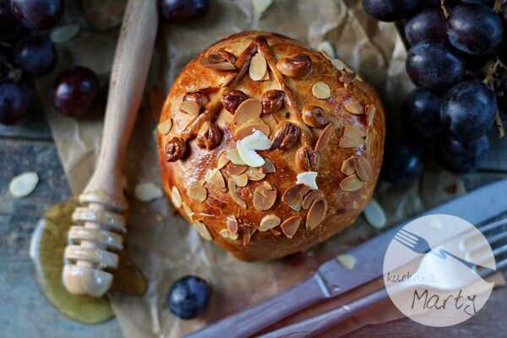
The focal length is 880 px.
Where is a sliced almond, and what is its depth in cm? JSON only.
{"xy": [251, 128], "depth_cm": 39.2}
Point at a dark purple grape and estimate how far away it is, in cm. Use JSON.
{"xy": [433, 66], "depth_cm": 41.0}
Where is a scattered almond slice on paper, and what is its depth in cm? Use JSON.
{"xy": [375, 215], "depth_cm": 45.7}
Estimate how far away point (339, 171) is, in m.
0.400
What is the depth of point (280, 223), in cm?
40.1
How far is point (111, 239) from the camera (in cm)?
43.9
